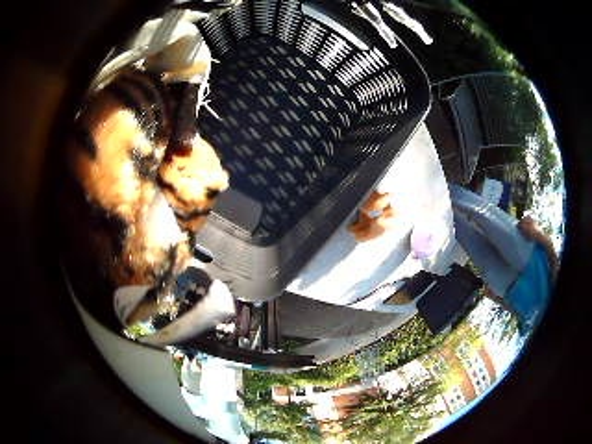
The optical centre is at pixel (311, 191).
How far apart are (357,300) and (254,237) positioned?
0.469 m

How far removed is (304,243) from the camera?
167 millimetres

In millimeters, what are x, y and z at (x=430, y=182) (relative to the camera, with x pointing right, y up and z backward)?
(353, 64, -324)

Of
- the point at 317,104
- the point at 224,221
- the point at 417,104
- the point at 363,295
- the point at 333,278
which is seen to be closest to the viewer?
the point at 417,104

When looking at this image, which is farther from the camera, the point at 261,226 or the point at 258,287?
the point at 261,226

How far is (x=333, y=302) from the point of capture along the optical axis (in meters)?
0.445

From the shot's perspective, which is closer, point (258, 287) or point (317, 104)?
point (258, 287)

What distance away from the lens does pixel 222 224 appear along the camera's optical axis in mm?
231

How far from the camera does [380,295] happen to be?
1.635 ft

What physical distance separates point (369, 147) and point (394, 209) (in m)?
0.124

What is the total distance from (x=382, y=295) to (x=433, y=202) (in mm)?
440

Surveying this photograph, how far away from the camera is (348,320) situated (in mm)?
1574

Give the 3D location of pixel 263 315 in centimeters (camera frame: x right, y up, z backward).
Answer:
(-15.6, -37.9, -38.1)

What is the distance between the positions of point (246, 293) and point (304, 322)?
1803 millimetres

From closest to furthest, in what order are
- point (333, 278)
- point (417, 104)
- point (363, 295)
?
point (417, 104) < point (333, 278) < point (363, 295)

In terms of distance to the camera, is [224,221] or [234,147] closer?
[234,147]

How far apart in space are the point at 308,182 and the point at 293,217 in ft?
0.222

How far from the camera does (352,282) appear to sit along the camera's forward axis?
40.6 cm

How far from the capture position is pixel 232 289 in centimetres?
15.2

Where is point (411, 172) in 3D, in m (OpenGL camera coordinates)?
(0.257, 0.078, -0.297)

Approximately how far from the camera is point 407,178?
0.983 ft

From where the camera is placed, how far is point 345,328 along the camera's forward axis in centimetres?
168.3

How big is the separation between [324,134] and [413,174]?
256 millimetres
